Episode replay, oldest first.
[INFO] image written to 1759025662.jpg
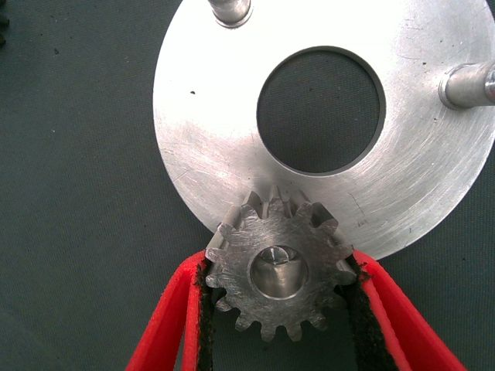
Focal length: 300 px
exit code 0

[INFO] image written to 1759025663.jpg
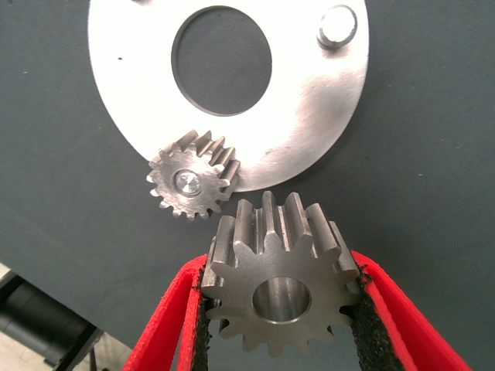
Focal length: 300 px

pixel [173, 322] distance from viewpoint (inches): 2.9
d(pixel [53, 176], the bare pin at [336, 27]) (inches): 7.2
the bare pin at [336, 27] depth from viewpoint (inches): 4.8
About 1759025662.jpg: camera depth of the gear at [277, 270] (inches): 3.4
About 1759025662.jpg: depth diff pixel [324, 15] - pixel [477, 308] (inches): -1.1
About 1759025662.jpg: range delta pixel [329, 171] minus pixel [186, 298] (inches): 1.8
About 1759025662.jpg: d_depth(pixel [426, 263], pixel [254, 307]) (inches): 1.9
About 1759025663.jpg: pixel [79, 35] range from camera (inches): 5.9
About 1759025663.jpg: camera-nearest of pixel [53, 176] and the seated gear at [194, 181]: seated gear at [194, 181]
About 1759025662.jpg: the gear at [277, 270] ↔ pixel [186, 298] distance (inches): 1.0
